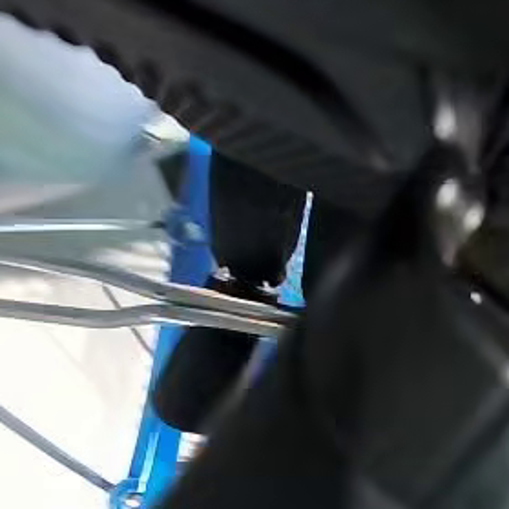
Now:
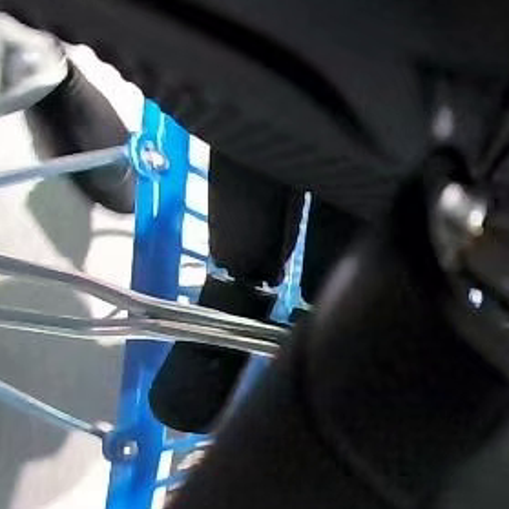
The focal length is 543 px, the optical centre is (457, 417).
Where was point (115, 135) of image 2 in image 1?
hidden
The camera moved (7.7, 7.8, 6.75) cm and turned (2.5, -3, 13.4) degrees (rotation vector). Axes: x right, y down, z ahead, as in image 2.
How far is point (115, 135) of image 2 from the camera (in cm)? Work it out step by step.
In image 1: hidden, so can't triangulate
Depth by eye ≈ 45.5 cm
